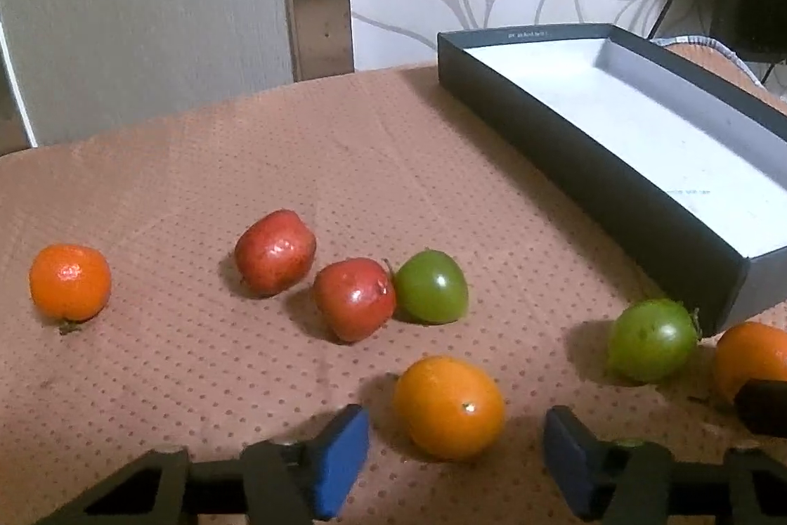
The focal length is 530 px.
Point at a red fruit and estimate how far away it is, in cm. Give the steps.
Pixel: (273, 255)
Edge pixels: (241, 276), (310, 230)
Apparent span = sqrt((310 - 241)^2 + (276 - 230)^2) = 83 px
Physical span ≈ 3.4 cm
Depth = focal length * physical span / apparent span = 530 * 3.4 / 83 = 21.7 cm
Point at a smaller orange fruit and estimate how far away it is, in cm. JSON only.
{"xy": [753, 350], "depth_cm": 16.3}
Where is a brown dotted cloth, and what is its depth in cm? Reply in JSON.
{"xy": [390, 169], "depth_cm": 29.4}
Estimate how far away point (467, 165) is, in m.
0.297
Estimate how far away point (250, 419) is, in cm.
17.1
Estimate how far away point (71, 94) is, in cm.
36.4
